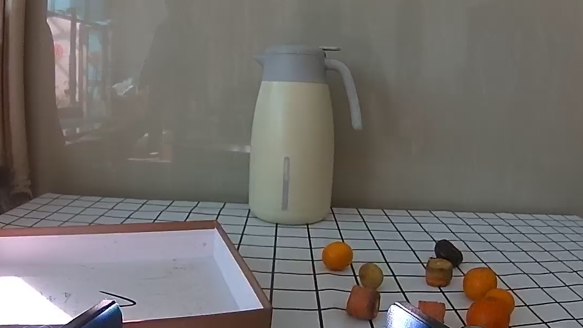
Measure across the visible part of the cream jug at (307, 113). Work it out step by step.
Real span ≈ 27.0 cm
Edge pixels: (301, 223), (311, 47)
Span in the image = √((311 − 301)² + (223 − 47)²) = 176 px
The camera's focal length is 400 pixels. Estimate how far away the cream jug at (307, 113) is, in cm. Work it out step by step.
Depth = focal length × real span / span in the image = 400 × 27.0 / 176 = 61.4 cm
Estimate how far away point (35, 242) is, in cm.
42.5
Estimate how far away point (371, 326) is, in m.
0.350
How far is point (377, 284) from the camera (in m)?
0.414
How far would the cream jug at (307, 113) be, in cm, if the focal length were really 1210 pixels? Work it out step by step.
Depth = focal length × real span / span in the image = 1210 × 27.0 / 176 = 185.6 cm
